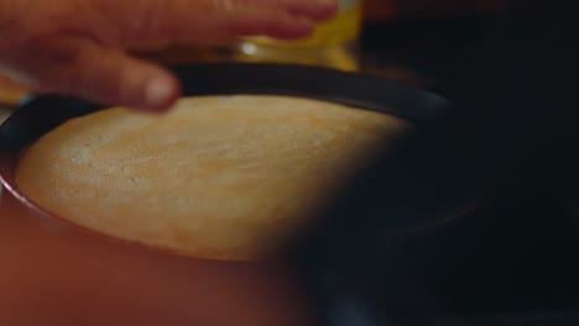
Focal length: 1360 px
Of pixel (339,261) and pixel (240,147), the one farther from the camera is pixel (240,147).
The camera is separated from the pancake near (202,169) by 0.703 m.
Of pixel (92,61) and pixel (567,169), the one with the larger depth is pixel (567,169).
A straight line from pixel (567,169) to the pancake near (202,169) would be 0.217 m long.
